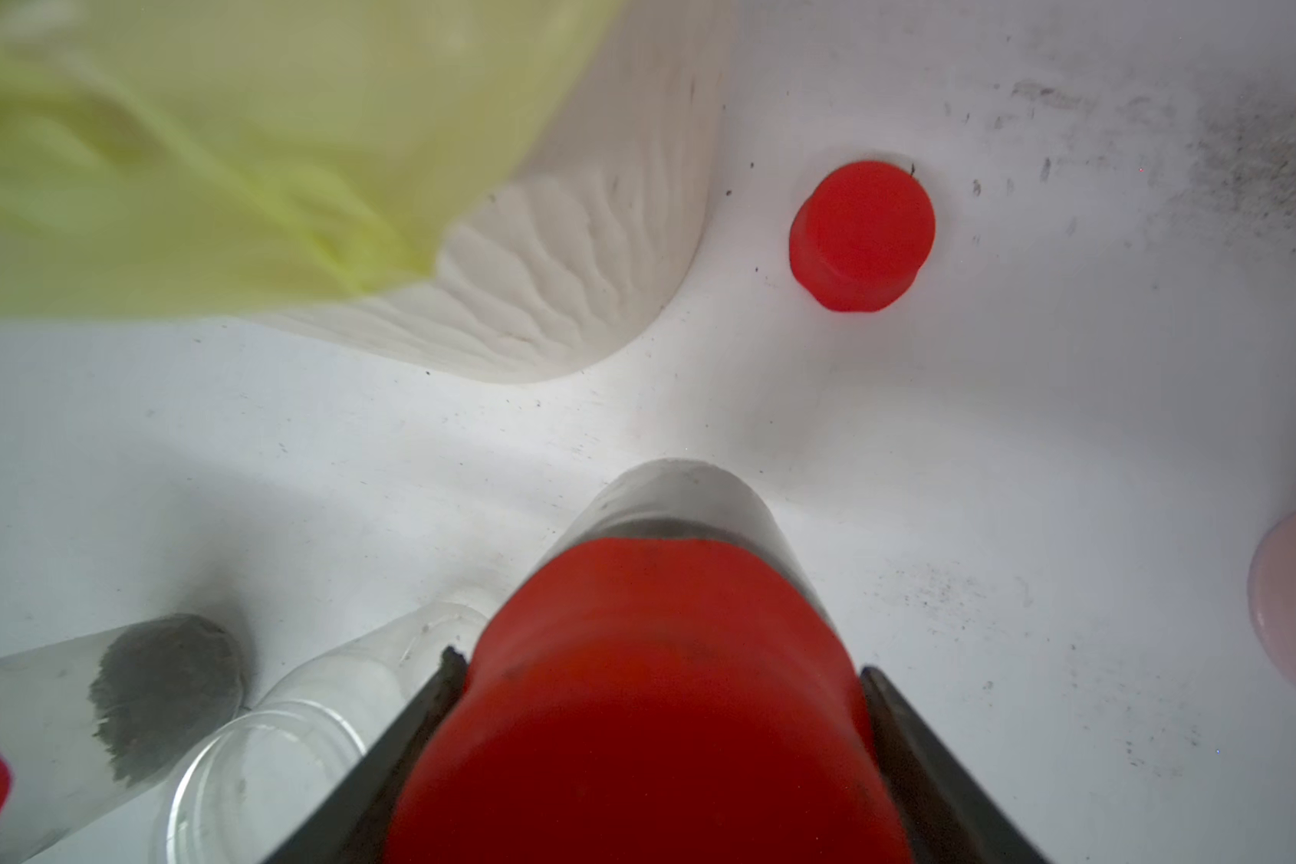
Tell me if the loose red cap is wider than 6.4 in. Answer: No.
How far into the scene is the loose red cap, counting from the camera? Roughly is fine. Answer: From the viewpoint of this photo, the loose red cap is 10 in away.
